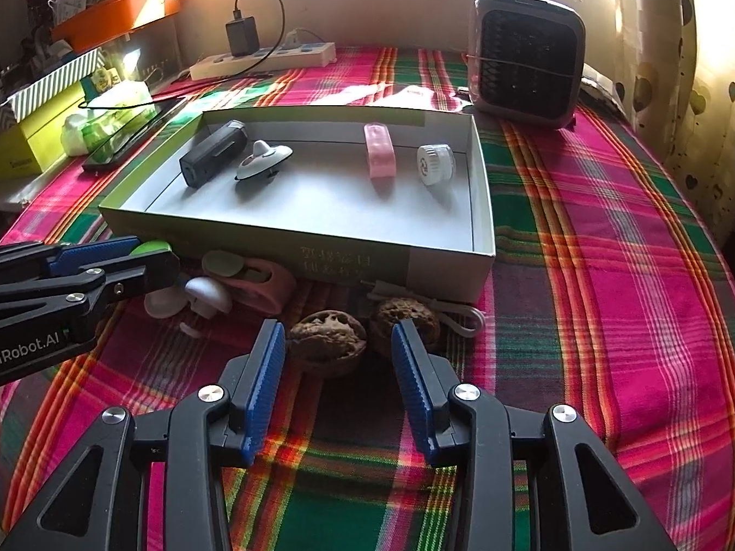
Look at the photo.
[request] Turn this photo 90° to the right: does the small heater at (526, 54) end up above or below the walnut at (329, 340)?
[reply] Below
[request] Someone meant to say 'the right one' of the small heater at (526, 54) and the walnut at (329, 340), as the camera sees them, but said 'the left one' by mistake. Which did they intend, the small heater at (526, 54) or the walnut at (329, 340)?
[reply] The small heater
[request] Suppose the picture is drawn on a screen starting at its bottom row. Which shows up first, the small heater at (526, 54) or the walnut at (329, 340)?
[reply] The walnut
